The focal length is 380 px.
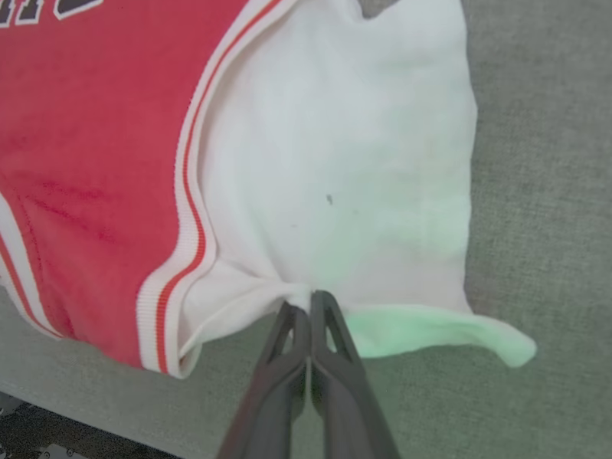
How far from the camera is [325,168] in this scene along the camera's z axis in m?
0.130

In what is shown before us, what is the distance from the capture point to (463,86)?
0.377 feet

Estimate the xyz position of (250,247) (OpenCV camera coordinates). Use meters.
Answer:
(-0.019, 0.006, 0.128)

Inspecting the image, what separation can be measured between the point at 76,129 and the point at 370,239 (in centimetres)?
12.7

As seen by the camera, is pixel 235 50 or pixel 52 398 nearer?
pixel 235 50

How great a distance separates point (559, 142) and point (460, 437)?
0.362ft

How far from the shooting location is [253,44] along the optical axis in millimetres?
138

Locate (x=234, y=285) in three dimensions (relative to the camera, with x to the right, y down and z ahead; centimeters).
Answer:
(-2.3, 1.8, 12.1)

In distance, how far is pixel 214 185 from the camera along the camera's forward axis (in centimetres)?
13.6

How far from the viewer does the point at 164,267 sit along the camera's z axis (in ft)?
0.423

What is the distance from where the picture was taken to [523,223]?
0.132m

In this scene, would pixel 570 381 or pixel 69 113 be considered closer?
pixel 570 381

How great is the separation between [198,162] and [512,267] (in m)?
0.118

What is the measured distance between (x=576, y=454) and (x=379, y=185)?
0.381ft

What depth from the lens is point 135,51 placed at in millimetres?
154

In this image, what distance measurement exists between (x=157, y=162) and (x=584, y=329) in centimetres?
16.4

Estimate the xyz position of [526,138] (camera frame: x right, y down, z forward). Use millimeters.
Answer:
(76, -31, 132)

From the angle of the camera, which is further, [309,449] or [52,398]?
[52,398]

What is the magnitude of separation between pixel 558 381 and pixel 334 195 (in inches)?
3.99

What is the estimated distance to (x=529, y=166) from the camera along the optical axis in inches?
5.18

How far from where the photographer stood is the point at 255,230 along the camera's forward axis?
0.130 metres
